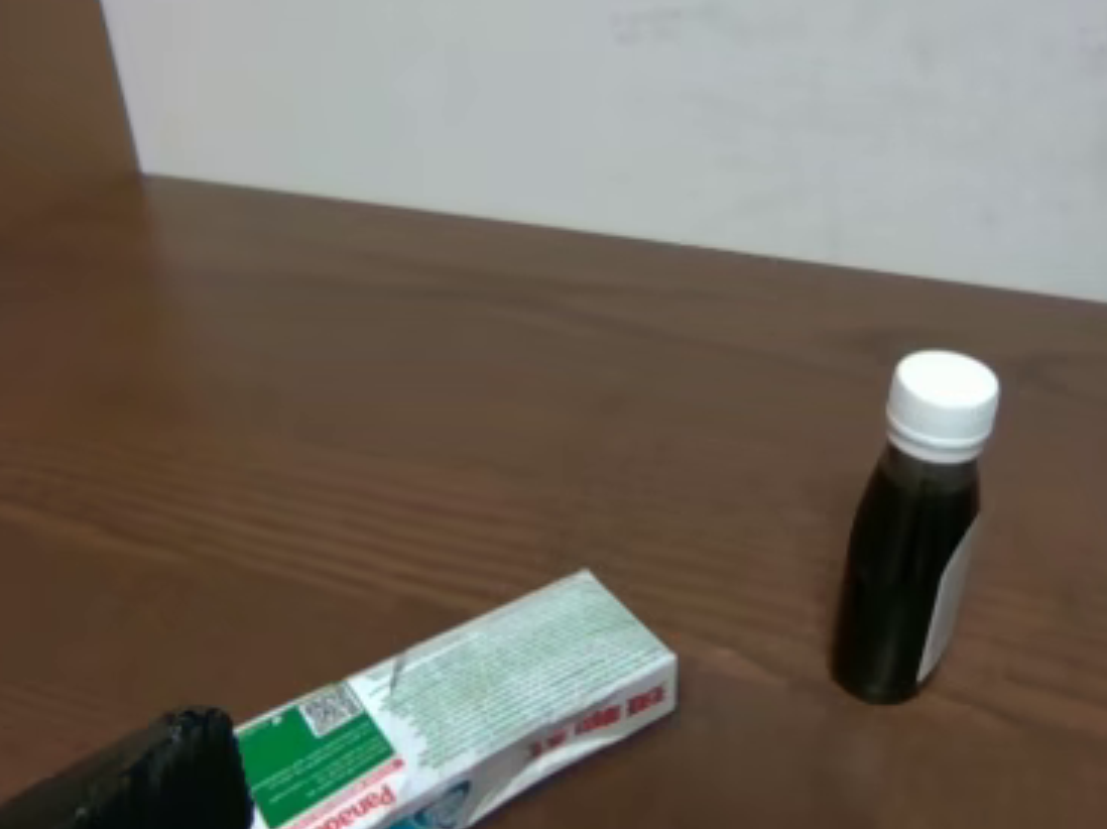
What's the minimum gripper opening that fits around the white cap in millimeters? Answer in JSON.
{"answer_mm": 29}
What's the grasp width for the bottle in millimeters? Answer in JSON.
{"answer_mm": 32}
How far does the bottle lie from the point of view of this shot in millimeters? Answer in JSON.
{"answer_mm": 286}
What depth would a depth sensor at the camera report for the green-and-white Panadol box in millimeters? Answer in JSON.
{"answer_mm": 255}
